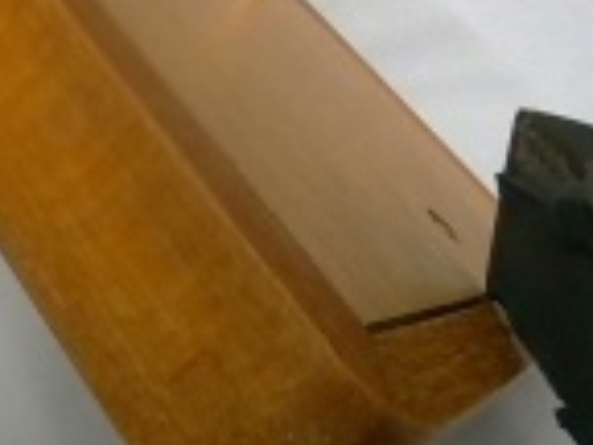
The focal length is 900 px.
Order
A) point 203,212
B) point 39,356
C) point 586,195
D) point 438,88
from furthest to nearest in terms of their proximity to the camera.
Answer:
point 438,88 > point 39,356 > point 586,195 > point 203,212

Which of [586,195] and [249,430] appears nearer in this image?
[249,430]

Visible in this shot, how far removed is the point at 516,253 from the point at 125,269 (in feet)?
0.15

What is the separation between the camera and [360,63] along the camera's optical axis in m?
0.20

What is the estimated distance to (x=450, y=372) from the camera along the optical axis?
0.271 ft

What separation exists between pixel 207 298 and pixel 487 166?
0.14m

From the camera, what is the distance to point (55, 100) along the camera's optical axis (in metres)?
0.07

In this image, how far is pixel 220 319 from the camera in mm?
66

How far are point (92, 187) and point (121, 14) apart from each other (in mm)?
20

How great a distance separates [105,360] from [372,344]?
0.02 meters

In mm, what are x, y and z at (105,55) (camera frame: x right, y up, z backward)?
(-15, 13, -69)

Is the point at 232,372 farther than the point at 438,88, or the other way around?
the point at 438,88

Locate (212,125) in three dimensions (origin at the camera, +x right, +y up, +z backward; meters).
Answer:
(-0.008, 0.008, -0.078)

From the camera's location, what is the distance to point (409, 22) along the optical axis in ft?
0.71

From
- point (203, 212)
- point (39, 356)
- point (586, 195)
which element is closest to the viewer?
point (203, 212)

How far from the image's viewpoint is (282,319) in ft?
0.21

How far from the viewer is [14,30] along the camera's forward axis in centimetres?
7.1

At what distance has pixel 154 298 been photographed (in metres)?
0.07

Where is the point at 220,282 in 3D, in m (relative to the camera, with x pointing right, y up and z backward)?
(-0.006, -0.004, -0.066)

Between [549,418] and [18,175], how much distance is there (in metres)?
0.13

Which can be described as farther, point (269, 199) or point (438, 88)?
point (438, 88)

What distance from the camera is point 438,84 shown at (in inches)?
8.23
